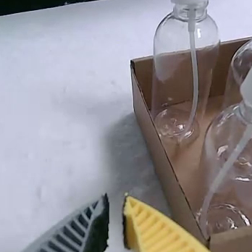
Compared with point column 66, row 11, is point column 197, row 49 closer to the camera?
yes
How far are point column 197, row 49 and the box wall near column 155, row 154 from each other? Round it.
8 centimetres
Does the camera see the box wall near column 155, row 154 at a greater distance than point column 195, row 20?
yes
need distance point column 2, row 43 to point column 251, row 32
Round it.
29 centimetres
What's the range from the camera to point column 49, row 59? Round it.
37 centimetres
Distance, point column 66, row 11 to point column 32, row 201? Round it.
29 centimetres
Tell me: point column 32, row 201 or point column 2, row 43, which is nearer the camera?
point column 32, row 201
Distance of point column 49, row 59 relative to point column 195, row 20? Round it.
21 centimetres
